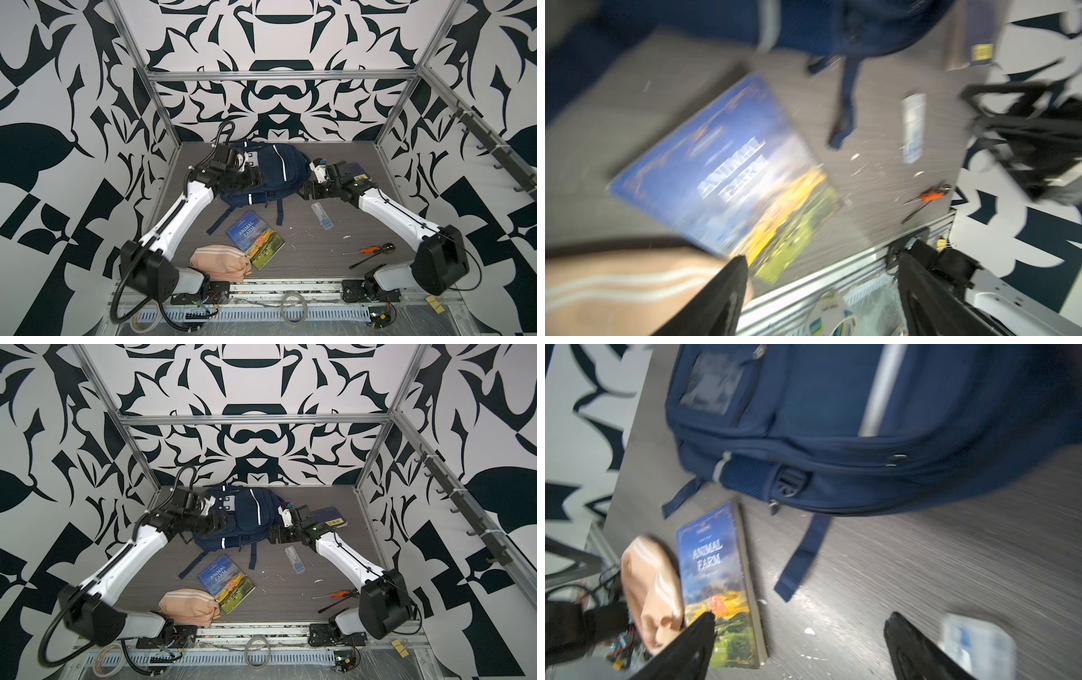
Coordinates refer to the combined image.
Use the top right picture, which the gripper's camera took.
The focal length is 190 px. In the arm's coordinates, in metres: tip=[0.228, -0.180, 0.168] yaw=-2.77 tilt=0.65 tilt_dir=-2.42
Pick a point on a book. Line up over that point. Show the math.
Book: pixel (731, 174)
Where the gripper would land: (740, 183)
Gap right in the picture ≈ -0.008 m
Gap up in the picture ≈ 0.011 m
Picture right, in the arm's axes = (cos(yaw), sin(yaw)) = (cos(-2.77), sin(-2.77)) = (-0.932, -0.363)
Picture up, in the arm's axes = (-sin(yaw), cos(yaw)) = (0.363, -0.932)
Move = gap right × picture right + gap up × picture up = -0.008 × (-0.932, -0.363) + 0.011 × (0.363, -0.932) = (0.011, -0.007) m
New position = tip + move = (0.228, -0.180) + (0.011, -0.007) = (0.239, -0.187) m
Distance to move = √(0.011² + (-0.007)²) = 0.013 m
Lined up before moving (within 0.02 m)? 0.013 < 0.02, so yes
